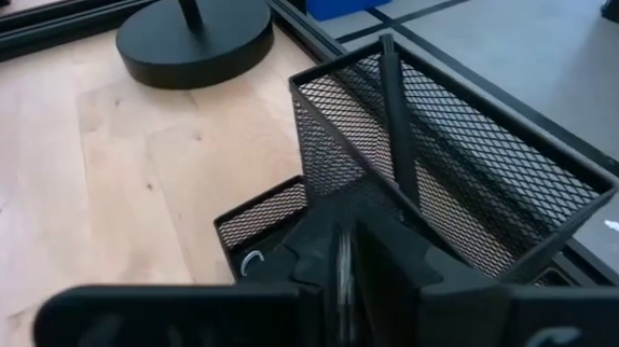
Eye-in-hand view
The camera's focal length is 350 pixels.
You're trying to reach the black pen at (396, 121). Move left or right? Right.
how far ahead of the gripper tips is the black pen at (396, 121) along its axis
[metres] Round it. Roughly 0.05 metres.
